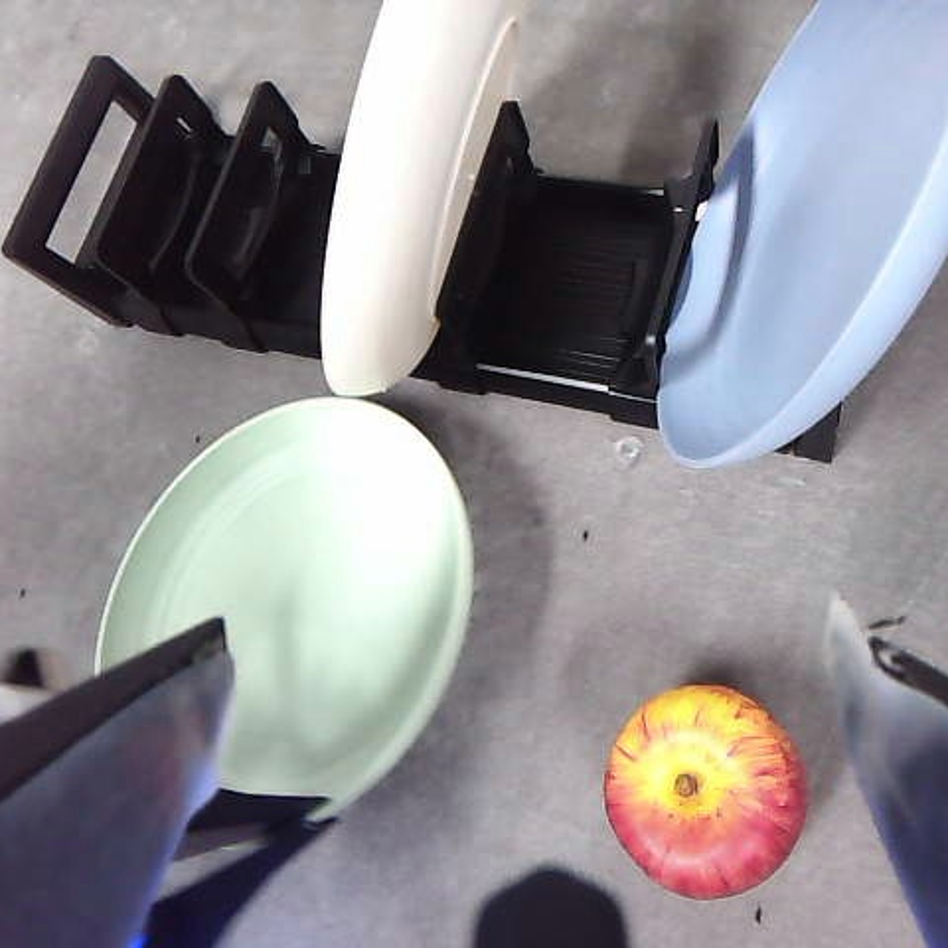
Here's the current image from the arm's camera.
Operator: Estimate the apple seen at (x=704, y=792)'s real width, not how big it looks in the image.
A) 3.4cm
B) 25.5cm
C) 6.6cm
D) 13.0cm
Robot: C
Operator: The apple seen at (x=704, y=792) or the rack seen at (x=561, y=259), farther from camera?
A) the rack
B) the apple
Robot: A
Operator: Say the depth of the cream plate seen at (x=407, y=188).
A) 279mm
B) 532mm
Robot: A
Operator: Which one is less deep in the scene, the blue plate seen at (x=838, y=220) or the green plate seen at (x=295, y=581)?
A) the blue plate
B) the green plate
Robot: A
